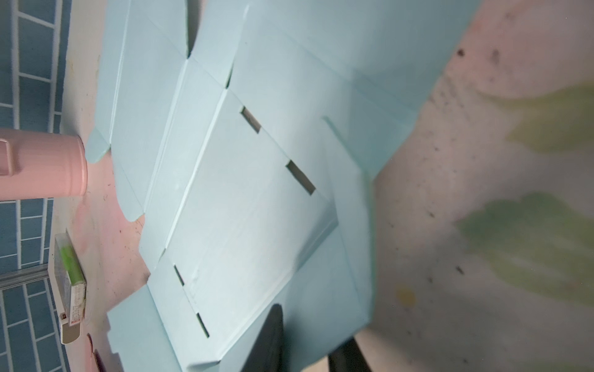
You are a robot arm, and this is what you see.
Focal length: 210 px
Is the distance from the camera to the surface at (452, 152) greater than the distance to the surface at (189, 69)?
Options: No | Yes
No
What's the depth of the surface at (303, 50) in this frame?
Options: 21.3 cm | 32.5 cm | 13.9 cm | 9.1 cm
9.1 cm
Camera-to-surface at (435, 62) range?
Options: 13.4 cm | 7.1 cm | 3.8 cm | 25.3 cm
7.1 cm
